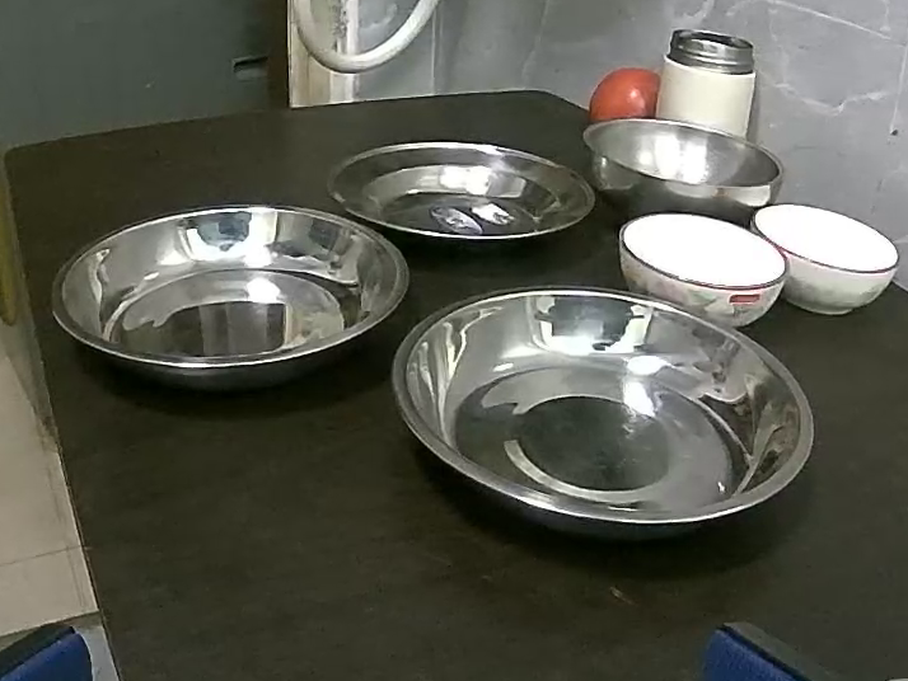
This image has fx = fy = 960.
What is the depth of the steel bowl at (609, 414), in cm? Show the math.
True size ≈ 15.9 cm
Edges: (392, 376), (809, 449)
Apparent size = sqrt((809 - 392)^2 + (449 - 376)^2) = 423 px
Distance = focal length * true size / apparent size = 960 * 15.9 / 423 = 36.1 cm
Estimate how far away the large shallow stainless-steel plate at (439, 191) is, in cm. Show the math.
True size ≈ 15.7 cm
Edges: (329, 183), (593, 199)
Apparent size = sqrt((593 - 329)^2 + (199 - 183)^2) = 264 px
Distance = focal length * true size / apparent size = 960 * 15.7 / 264 = 57.1 cm
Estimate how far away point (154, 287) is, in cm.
45.7
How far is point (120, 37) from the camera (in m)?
1.214
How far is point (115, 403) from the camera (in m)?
0.394
